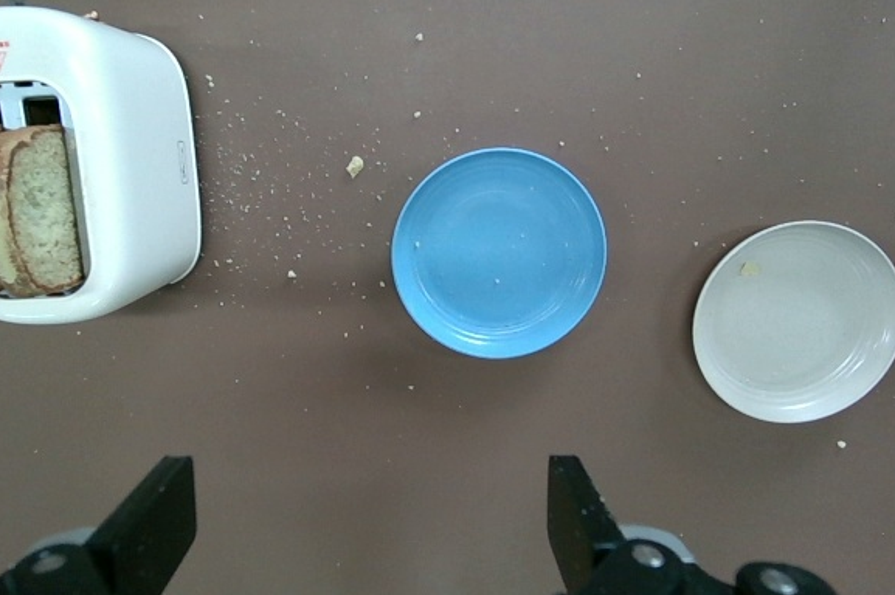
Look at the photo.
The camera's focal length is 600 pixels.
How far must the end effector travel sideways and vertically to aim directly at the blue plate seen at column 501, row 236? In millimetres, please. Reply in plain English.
To point right at the blue plate, I need to shift 94 mm right and 32 mm up.
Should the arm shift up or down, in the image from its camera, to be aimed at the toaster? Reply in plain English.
For the fingers to point right at the toaster, the wrist-cam view says move up.
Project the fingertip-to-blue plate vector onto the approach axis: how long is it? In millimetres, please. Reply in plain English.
The along-axis distance from the fingertips to the blue plate works out to 408 mm.
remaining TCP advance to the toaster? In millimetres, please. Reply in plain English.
The approach-axis offset between the TCP and the toaster is 250 mm.
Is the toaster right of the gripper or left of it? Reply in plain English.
In this image, the toaster sits on the gripper's left.
